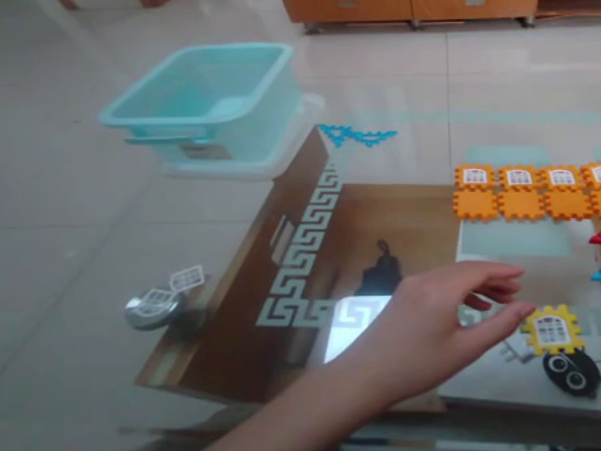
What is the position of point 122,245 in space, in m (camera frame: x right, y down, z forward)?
(-0.427, 0.045, 1.380)

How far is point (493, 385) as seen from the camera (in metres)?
0.572

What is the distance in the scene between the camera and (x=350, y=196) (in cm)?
100.4

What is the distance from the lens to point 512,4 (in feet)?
4.376

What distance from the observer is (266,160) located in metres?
0.651

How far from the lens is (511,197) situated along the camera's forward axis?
47.2 cm

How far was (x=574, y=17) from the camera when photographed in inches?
52.93

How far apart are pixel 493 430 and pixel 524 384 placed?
21.7cm

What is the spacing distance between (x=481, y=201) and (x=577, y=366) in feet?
0.969

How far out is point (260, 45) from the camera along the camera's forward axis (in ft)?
2.017

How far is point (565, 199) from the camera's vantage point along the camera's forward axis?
0.443 metres

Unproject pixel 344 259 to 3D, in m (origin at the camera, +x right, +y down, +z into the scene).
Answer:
(0.090, 0.085, 0.891)

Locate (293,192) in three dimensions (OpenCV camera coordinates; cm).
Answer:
(-1.0, -7.7, 79.8)

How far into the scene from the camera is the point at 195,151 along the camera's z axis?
61.8 cm
